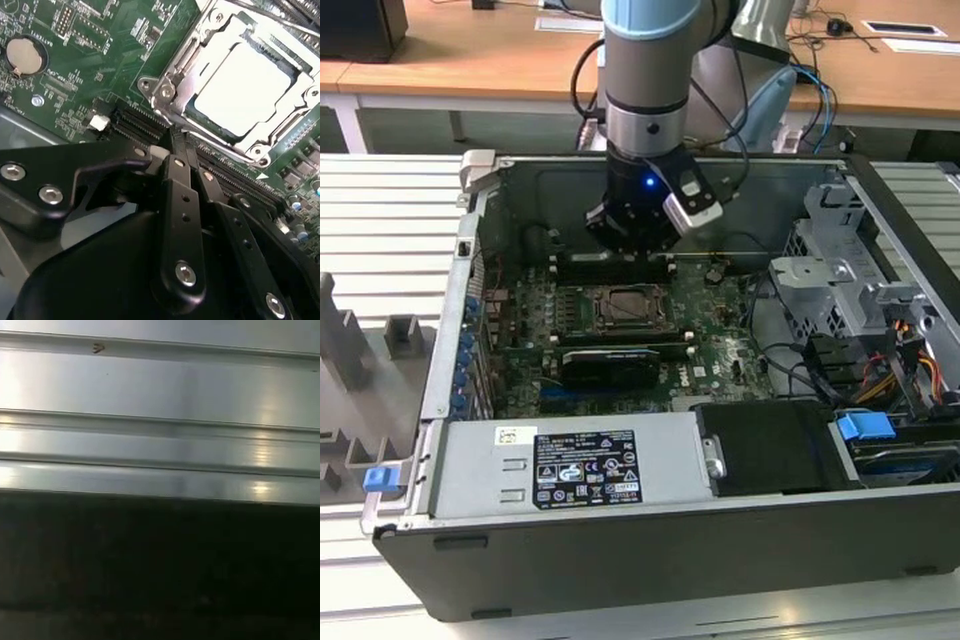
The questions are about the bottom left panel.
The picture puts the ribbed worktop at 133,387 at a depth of 207 millimeters.
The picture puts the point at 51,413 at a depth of 201 millimeters.
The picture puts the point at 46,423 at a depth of 201 millimeters.
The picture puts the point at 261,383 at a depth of 215 millimeters.
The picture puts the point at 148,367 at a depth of 209 millimeters.
